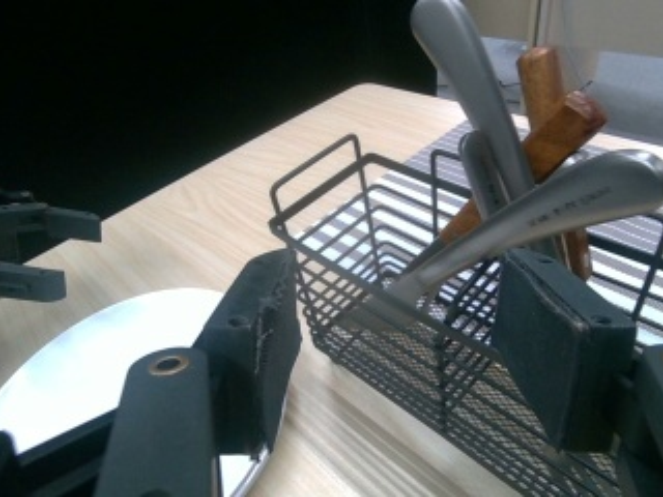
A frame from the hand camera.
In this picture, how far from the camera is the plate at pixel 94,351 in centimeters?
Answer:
35.9
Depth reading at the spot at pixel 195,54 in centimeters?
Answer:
123.9
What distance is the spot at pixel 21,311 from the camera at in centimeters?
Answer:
42.7
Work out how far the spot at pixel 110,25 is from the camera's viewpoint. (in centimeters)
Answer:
107.5
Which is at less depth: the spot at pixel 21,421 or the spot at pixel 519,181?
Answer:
spot at pixel 519,181
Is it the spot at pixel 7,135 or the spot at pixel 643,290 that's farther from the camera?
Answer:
spot at pixel 7,135
